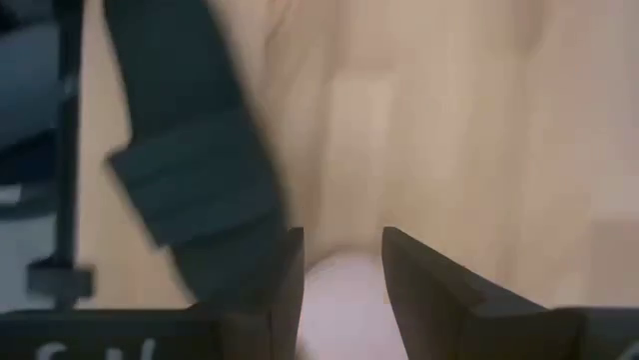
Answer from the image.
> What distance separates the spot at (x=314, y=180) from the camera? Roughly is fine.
The image puts the spot at (x=314, y=180) at a depth of 24 centimeters.
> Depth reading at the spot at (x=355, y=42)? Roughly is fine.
From the viewpoint of this photo, the spot at (x=355, y=42) is 22 centimeters away.
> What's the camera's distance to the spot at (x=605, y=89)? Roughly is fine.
Measured from the camera, the spot at (x=605, y=89) is 20 centimeters away.
